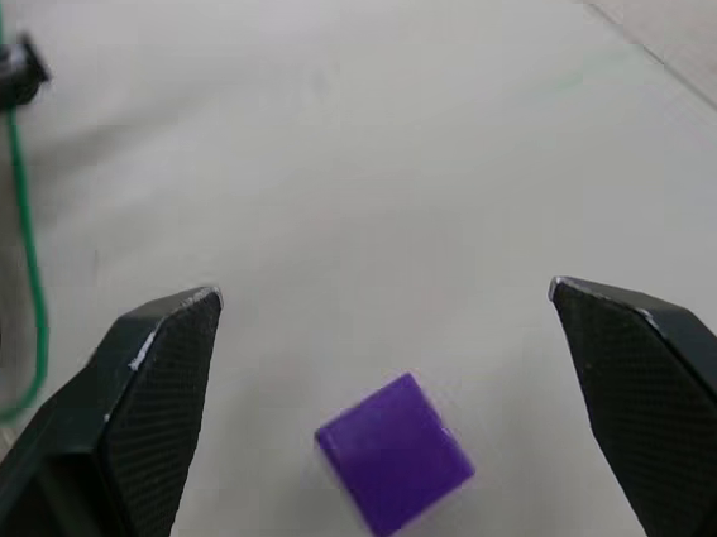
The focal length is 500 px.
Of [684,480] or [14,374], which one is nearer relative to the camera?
[684,480]

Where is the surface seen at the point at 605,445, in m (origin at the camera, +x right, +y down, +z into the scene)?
(0.042, 0.030, 0.086)

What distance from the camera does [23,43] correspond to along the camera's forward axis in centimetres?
14.5

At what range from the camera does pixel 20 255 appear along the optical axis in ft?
0.490

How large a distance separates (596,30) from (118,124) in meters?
0.216

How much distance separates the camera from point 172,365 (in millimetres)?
74

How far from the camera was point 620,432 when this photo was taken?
7.9 centimetres

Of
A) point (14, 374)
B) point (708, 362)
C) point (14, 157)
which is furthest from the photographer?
point (14, 157)

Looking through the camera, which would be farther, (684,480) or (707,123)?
(707,123)

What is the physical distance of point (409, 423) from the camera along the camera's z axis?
106mm

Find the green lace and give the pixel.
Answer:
[22, 216]

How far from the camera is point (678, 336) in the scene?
2.71 inches

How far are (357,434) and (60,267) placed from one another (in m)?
0.108

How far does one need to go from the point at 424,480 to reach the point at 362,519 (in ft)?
0.051

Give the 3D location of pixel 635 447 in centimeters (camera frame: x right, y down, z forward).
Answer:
(4.2, 2.7, 7.5)

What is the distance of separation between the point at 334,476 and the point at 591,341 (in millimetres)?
58

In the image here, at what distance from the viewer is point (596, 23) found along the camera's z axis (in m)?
0.236

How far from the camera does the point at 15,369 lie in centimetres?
12.9
